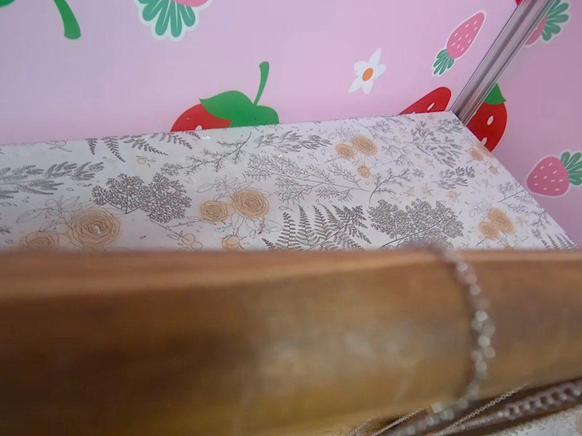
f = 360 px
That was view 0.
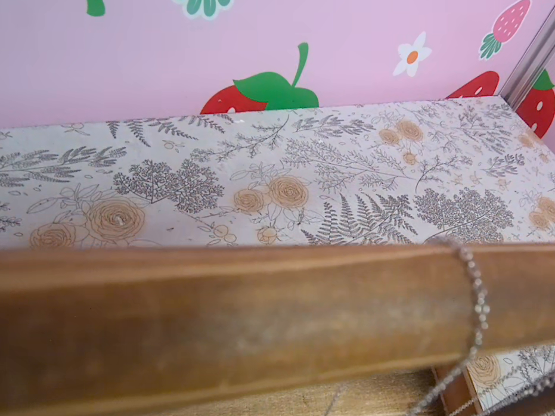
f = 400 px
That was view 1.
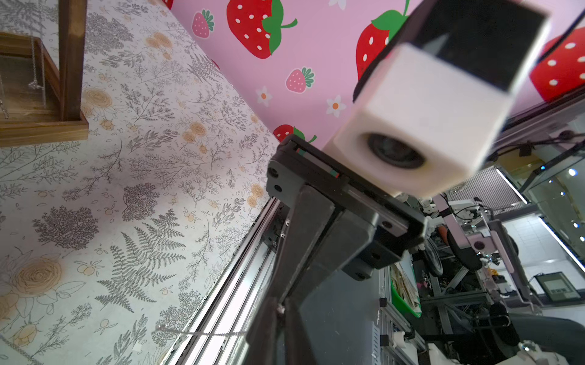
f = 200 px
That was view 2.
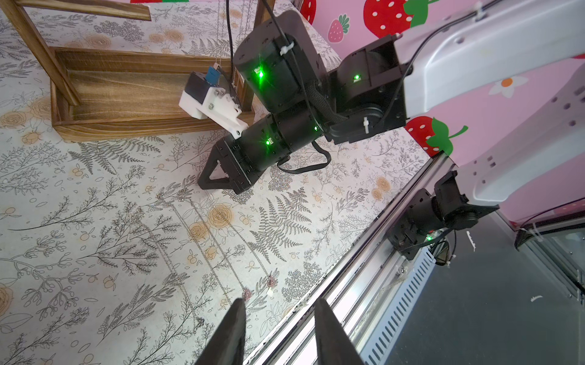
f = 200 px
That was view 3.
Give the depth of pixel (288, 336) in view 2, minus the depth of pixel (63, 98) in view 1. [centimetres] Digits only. -33.6
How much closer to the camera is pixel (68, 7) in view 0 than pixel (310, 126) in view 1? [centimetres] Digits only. 14.8
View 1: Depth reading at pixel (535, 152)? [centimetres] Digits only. 53.0
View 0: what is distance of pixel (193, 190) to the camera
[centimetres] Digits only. 36.8
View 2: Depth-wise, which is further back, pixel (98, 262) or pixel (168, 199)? pixel (168, 199)
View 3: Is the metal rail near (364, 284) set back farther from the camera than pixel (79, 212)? Yep.
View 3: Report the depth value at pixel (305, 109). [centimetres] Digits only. 21.5
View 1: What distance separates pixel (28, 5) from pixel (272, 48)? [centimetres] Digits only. 19.4
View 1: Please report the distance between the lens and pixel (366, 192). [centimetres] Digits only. 41.3
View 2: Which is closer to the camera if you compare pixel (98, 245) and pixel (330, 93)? pixel (98, 245)
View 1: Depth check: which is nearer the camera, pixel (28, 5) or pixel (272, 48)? pixel (28, 5)
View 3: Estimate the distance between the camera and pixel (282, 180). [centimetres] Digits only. 40.6
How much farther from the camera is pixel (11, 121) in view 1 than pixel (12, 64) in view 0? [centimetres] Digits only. 8.1
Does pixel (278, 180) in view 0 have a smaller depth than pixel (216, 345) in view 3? Nope.
